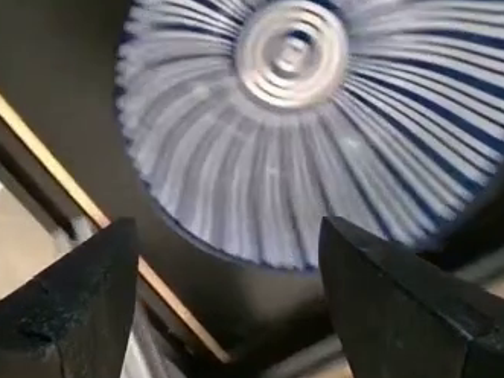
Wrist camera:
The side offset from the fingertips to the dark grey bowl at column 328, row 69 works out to 1.5 in right.
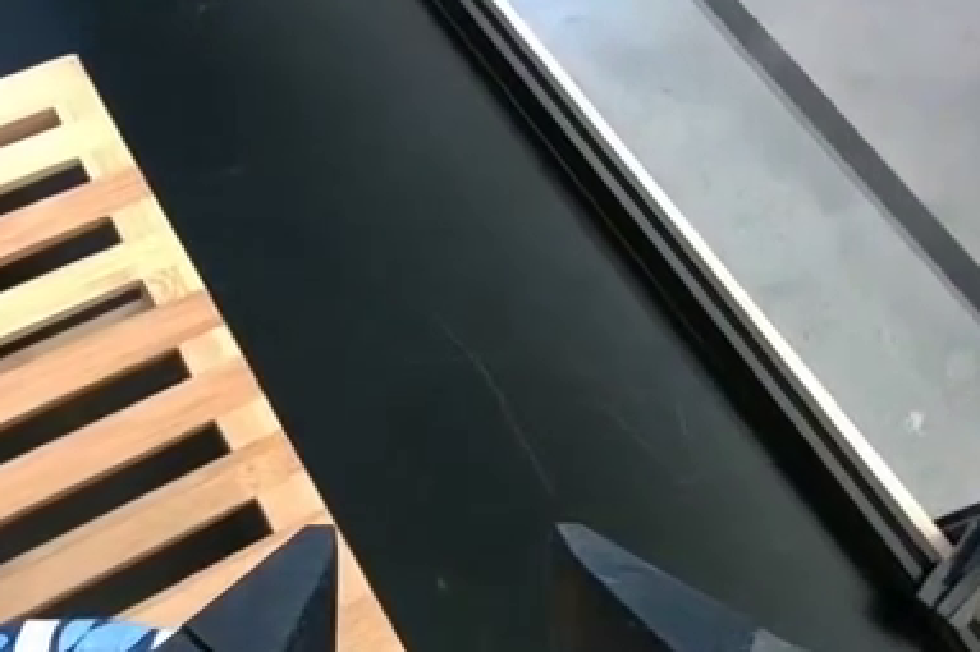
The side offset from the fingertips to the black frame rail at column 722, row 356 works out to 6.7 in right.
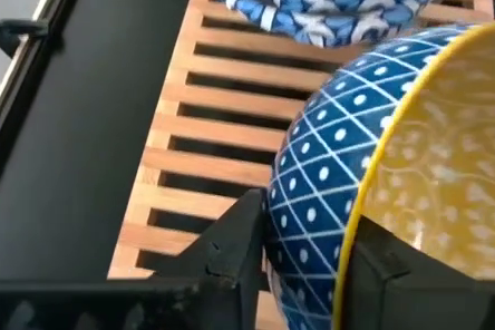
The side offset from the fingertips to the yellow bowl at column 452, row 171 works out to 2.8 in right.
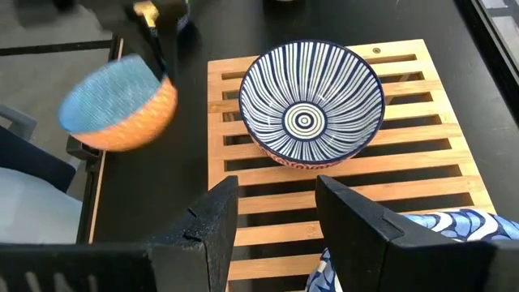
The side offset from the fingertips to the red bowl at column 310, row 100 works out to 1.5 in right.
